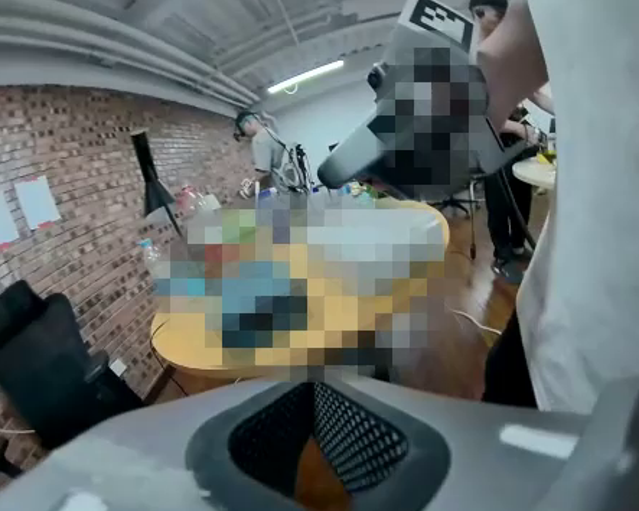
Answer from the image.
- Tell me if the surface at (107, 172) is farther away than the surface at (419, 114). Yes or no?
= Yes.
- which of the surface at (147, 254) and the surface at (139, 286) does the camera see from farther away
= surface at (139, 286)
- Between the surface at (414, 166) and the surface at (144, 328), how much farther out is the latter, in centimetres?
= 105.9
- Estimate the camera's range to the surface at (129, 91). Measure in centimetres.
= 123.9
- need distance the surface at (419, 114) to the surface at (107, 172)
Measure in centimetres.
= 191.5
